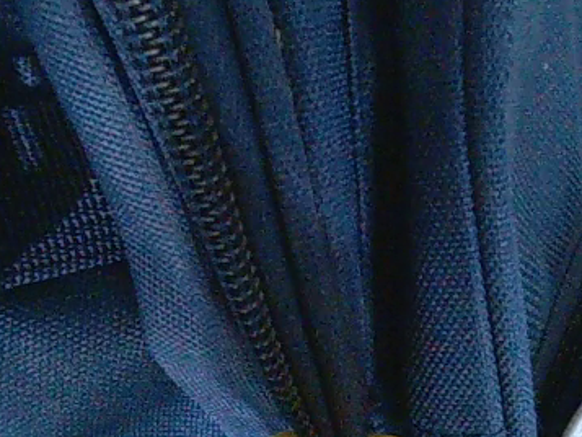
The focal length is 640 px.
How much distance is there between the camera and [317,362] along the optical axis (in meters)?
0.08

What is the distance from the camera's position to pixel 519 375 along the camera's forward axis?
86mm

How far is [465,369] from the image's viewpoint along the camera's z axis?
0.09 metres

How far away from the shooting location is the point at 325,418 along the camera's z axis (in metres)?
0.08

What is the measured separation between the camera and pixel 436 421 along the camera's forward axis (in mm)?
87

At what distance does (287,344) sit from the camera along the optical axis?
0.262 ft

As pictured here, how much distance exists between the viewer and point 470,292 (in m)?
0.09

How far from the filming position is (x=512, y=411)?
0.09m
